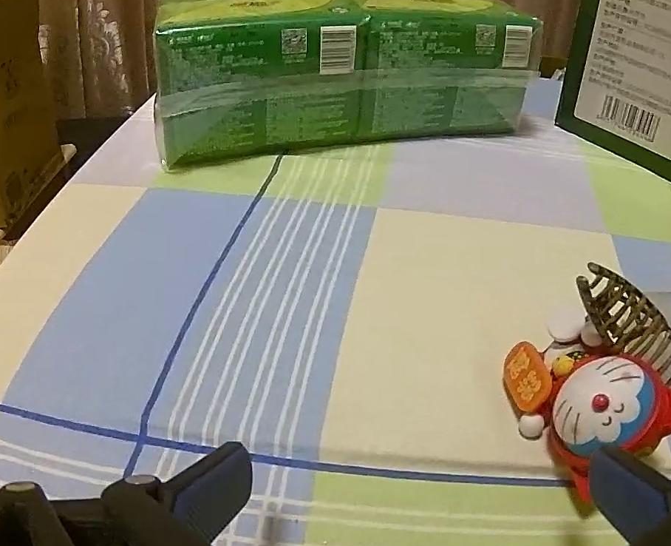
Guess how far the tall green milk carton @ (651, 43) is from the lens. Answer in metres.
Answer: ~0.327 m
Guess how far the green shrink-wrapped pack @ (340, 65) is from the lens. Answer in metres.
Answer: ~0.328 m
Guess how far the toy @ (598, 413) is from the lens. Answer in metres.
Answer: ~0.162 m
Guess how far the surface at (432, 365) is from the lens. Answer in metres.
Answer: ~0.228 m
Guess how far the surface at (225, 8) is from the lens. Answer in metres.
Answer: ~0.323 m
